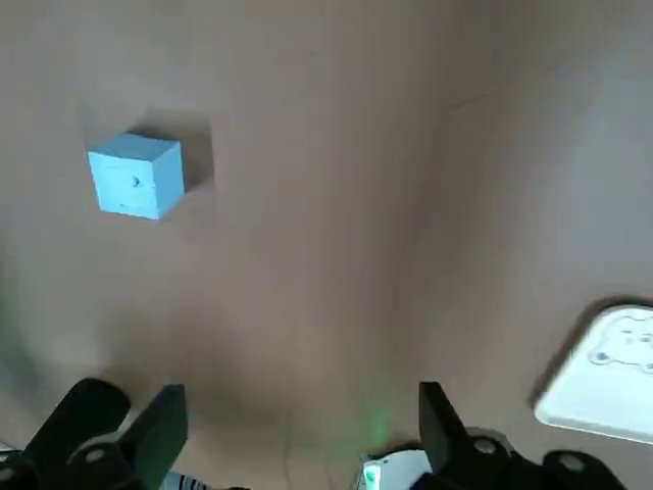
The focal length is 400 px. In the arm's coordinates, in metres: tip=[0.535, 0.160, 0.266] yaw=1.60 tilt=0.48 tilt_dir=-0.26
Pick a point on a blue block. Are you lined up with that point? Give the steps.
Blue block: pixel (137, 170)
Where the gripper would land: (358, 155)
Gap right in the image: about -0.196 m
Gap up in the image: about -0.003 m
Image right, in the arm's axes = (cos(yaw), sin(yaw)) = (cos(1.60), sin(1.60)) = (-0.029, 1.000)
Image up, in the arm's axes = (-sin(yaw), cos(yaw)) = (-1.000, -0.029)
Move = gap right * image right + gap up * image up = -0.196 * (-0.029, 1.000) + (-0.003) * (-1.000, -0.029) = (0.009, -0.196) m
Goal = tip + move = (0.535, 0.160) + (0.009, -0.196) = (0.544, -0.036) m
Distance to move = sqrt(0.009^2 + (-0.196)^2) = 0.196 m
Lined up (within 0.02 m)? 0.196 >= 0.02, so no
